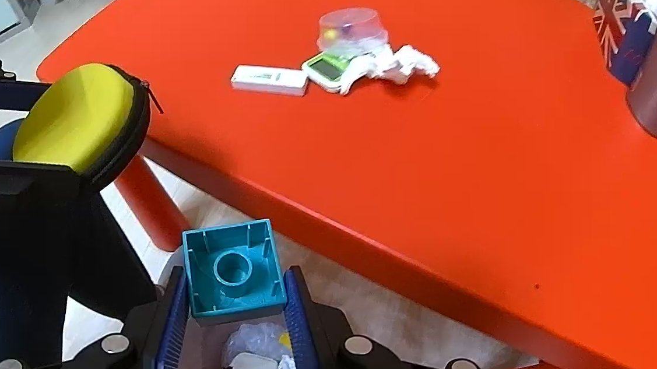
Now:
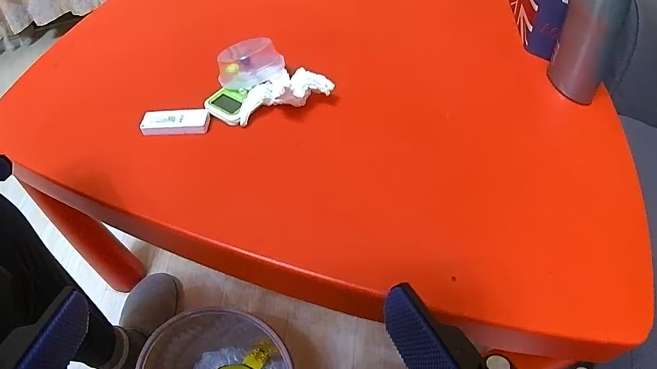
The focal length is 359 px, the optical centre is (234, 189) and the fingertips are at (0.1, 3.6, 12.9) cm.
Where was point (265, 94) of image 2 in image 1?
[369, 65]
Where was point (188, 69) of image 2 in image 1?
[283, 30]
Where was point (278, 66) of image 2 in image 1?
[382, 40]
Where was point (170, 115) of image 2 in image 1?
[266, 71]
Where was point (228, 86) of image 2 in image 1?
[328, 52]
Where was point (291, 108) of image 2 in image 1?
[391, 84]
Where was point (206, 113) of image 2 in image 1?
[304, 75]
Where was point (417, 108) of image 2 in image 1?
[511, 109]
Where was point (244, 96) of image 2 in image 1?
[345, 64]
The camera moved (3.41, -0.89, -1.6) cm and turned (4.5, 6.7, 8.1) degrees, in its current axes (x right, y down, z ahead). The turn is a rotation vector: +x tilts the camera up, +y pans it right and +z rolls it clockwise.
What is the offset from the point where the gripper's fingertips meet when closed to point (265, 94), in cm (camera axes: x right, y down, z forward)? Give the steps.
Match in image 1: (369, 65)
Lens distortion: too large to triangulate
Depth by eye ≈ 27.7 cm
Right of the camera ≈ 2.5 cm
Down from the camera ≈ -7.5 cm
Offset = (right, down, depth) - fingertips = (2.5, -7.5, 27.7) - (0.1, 3.6, 12.9) = (2.4, -11.1, 14.8) cm
If I closed now, would that point be between the fingertips? no
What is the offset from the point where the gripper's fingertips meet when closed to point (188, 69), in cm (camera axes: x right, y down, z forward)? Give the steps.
Match in image 1: (283, 30)
Lens distortion: too large to triangulate
Depth by eye ≈ 34.2 cm
Right of the camera ≈ -4.6 cm
Down from the camera ≈ -11.9 cm
Offset = (right, down, depth) - fingertips = (-4.6, -11.9, 34.2) - (0.1, 3.6, 12.9) = (-4.7, -15.5, 21.3) cm
If I closed now, would that point be between the fingertips? no
